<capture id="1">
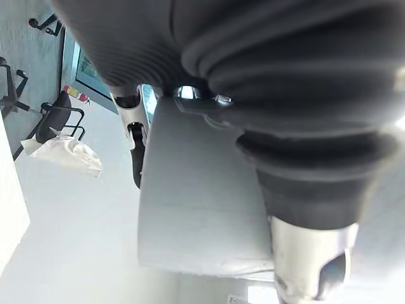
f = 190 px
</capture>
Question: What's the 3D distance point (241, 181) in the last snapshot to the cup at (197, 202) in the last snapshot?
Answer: Around 1.9 cm.

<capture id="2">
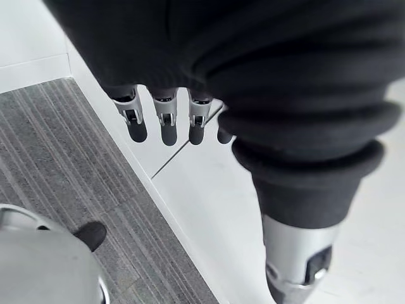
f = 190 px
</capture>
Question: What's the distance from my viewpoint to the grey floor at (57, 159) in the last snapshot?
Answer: Around 50.4 cm.

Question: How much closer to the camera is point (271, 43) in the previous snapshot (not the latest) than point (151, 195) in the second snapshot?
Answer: 53.8 cm.

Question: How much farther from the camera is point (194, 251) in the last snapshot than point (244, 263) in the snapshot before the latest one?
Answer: 52.1 cm.

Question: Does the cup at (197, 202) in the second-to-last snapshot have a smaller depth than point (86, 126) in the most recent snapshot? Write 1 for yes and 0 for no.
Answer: 1

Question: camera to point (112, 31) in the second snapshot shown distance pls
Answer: Around 5.8 cm.

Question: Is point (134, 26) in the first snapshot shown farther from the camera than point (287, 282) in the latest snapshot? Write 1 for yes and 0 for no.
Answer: 0

